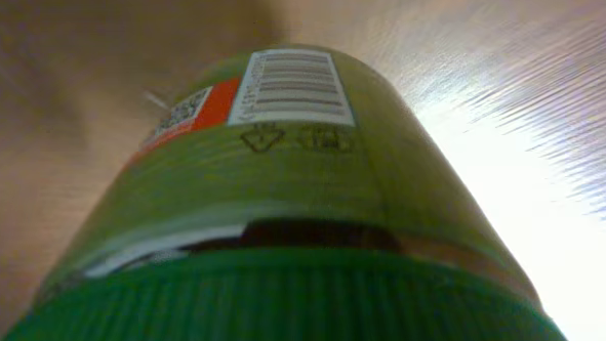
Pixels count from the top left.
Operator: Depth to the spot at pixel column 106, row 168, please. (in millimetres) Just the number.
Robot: 138
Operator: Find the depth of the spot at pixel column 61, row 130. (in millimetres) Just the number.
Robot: 129
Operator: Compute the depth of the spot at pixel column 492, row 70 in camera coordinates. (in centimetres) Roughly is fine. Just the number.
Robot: 13
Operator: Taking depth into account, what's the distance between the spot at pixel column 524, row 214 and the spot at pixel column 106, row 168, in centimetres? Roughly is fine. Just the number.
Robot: 20
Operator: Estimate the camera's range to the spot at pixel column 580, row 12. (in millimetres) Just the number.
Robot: 121
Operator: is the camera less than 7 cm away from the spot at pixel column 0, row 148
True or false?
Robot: false
